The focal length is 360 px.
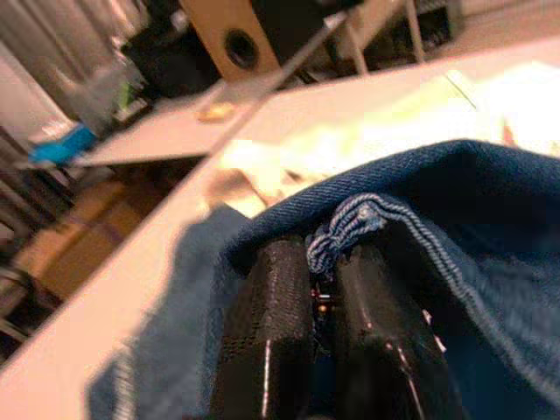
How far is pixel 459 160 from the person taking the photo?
84mm

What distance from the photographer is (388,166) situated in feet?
0.277

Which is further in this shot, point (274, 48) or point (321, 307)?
point (274, 48)

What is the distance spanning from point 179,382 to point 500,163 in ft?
0.740

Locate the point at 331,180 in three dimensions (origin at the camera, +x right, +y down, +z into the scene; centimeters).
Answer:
(1.2, -0.8, 8.8)

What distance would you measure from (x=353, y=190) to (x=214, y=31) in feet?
3.125

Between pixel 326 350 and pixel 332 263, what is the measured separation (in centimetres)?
1.9

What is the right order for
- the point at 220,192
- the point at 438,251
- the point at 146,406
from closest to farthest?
the point at 438,251 → the point at 146,406 → the point at 220,192

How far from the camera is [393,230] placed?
7.8 centimetres

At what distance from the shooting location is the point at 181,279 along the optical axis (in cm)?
27.4

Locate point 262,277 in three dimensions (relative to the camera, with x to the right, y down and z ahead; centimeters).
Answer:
(-0.4, 1.3, 7.0)

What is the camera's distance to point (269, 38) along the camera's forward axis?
82.9 centimetres

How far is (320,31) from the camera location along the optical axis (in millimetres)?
932

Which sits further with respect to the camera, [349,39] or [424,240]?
[349,39]

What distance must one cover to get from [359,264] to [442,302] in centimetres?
2.2

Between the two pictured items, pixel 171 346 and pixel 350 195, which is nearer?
pixel 350 195

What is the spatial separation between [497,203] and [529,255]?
2.0 cm

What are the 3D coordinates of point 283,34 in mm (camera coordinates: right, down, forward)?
(1, -439, 853)

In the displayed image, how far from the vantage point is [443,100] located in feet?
1.259

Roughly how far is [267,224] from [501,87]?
382mm

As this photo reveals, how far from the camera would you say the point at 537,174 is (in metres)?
0.082

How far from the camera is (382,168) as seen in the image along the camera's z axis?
85 mm

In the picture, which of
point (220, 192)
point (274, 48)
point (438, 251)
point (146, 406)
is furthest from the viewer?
point (274, 48)
